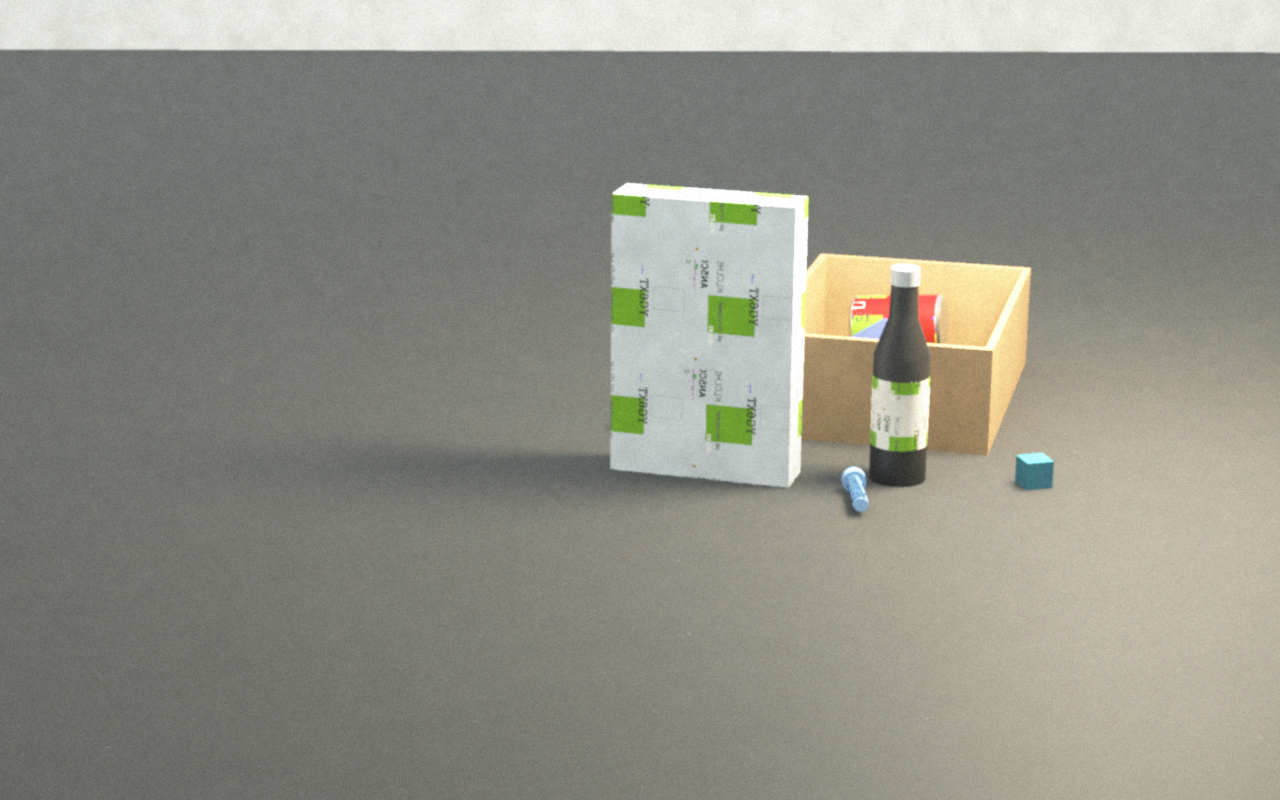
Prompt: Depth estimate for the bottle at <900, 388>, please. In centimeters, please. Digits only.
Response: 265

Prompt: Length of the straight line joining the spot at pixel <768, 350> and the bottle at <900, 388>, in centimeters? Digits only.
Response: 14

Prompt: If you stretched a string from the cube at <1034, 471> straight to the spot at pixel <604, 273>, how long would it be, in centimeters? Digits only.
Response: 102

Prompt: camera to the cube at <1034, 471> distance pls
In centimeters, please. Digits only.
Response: 268

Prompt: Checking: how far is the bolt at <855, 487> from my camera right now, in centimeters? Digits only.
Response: 262

